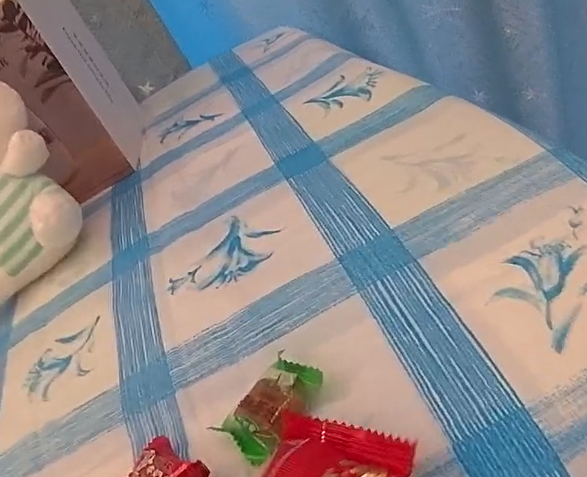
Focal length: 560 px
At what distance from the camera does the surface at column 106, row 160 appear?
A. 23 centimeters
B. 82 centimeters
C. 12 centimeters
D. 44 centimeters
D
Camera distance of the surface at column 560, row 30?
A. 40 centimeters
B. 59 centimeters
B
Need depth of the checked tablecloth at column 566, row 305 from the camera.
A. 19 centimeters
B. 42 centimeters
A
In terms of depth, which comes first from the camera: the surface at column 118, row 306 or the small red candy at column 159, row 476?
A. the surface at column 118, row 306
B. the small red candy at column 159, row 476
B
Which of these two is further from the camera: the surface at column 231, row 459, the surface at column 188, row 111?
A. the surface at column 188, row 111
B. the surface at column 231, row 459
A
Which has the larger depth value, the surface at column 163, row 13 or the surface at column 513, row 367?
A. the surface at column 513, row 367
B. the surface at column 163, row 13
B
